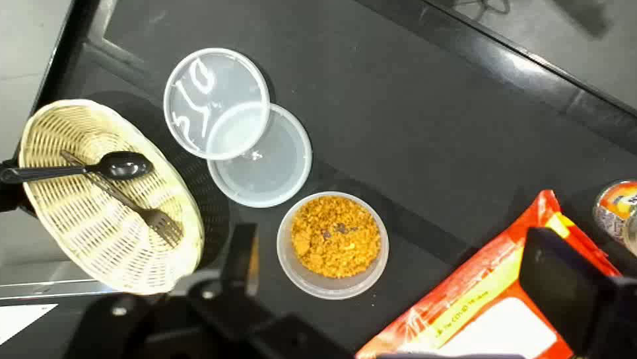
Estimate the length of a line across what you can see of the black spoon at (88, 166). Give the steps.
Physical size ≈ 15.6 cm
Endpoints: (4, 169), (152, 164)
Apparent size = √((152 − 4)² + (169 − 164)²) = 148 px
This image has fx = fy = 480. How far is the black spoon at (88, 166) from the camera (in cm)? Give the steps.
Distance = focal length × physical size / apparent size = 480 × 15.6 / 148 = 50.6 cm
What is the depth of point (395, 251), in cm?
53.8
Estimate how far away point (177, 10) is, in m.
0.52
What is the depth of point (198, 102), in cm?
53.2
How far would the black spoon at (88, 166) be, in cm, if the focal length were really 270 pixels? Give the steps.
Distance = focal length × physical size / apparent size = 270 × 15.6 / 148 = 28.5 cm
